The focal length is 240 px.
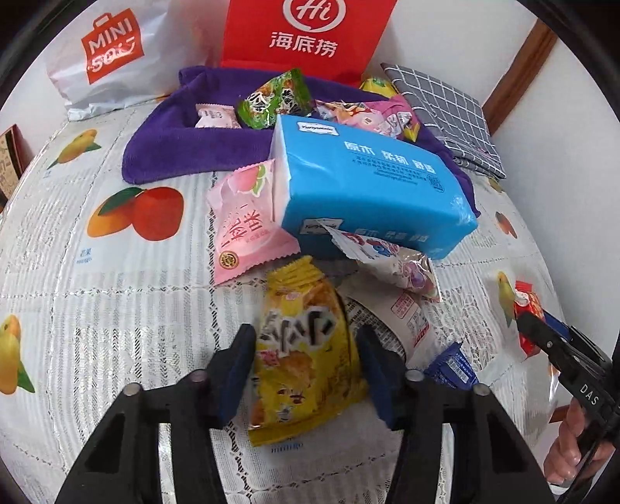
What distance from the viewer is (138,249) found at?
12.7 cm

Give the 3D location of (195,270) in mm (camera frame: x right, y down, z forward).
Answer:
(-65, 0, 133)

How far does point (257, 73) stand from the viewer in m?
0.248

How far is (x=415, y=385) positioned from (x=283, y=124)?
0.156m

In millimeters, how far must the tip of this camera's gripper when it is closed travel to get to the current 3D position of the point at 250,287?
40

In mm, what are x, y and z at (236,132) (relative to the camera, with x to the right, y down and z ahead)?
(-52, -104, 154)

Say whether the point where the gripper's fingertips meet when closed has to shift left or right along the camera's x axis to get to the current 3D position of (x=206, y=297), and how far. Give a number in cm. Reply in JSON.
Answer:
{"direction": "left", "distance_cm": 5.5}

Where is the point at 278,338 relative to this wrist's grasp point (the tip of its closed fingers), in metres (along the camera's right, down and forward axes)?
(-0.010, -0.008, -0.041)

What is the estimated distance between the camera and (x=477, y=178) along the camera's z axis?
346 millimetres

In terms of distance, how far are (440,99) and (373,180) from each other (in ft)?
1.516

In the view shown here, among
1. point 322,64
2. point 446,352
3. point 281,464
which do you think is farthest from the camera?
point 322,64

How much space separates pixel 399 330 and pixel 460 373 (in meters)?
0.064

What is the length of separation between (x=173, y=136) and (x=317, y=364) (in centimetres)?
17.8

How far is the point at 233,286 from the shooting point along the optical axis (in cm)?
13.4

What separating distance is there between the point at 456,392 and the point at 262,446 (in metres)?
0.092

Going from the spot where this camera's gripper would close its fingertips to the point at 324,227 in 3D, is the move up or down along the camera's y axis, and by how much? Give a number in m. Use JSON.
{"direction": "up", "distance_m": 0.057}

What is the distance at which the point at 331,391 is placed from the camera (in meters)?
0.093

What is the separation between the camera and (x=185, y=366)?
0.105 metres

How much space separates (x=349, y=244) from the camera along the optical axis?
113mm

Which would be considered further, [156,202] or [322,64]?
[322,64]

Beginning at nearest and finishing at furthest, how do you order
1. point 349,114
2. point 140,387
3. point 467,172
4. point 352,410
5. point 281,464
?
point 140,387
point 281,464
point 352,410
point 349,114
point 467,172

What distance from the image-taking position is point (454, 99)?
1.178 ft

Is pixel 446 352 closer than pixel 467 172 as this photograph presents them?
Yes

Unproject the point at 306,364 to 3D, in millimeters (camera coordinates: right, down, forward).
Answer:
(1, 36, 86)

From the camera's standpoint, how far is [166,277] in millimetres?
125

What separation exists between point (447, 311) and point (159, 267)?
8.32 inches
